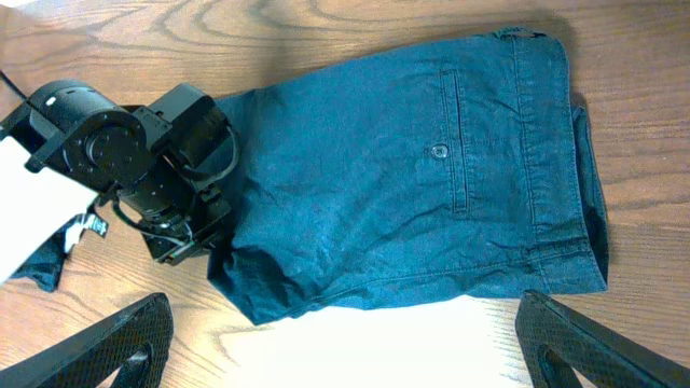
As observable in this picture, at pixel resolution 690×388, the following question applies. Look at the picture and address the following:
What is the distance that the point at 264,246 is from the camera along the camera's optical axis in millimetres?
438

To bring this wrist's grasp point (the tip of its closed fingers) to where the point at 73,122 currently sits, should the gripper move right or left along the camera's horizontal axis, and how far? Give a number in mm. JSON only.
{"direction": "left", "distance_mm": 196}

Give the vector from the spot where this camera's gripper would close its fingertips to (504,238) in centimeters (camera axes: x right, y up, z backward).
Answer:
(15.5, -0.9, -23.7)

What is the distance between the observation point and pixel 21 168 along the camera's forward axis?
24.3 centimetres

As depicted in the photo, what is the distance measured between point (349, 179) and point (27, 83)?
0.79 metres

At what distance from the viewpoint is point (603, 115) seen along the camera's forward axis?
31.9 centimetres

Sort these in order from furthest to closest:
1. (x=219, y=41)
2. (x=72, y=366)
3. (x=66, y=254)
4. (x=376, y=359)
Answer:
(x=66, y=254) → (x=219, y=41) → (x=376, y=359) → (x=72, y=366)

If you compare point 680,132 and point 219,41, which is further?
point 219,41

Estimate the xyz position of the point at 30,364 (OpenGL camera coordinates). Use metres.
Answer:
(-0.055, -0.030, -0.061)

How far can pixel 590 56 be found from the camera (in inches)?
12.80

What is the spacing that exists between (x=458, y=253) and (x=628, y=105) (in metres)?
0.20

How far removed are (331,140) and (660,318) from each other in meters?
0.35

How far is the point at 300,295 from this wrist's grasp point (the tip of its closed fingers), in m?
0.34

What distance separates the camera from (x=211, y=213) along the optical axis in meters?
0.41

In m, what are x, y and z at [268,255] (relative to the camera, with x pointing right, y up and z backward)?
(-0.091, -0.080, -0.438)

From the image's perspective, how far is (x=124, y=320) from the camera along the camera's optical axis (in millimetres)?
78

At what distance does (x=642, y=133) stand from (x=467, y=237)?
17.6cm

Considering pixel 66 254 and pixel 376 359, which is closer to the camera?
pixel 376 359

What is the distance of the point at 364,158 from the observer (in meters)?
0.39

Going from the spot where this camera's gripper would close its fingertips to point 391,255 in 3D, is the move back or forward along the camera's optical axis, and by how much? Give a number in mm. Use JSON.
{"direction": "forward", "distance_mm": 275}

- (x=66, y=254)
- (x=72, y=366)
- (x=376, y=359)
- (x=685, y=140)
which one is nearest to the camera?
(x=72, y=366)

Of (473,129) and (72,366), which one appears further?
(473,129)

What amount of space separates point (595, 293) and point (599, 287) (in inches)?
0.56

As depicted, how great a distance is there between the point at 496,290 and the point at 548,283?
0.04 metres

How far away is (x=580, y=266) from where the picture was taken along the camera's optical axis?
0.31 m

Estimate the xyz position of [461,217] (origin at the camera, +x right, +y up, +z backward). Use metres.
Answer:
(0.119, -0.025, -0.346)

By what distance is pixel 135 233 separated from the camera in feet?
1.90
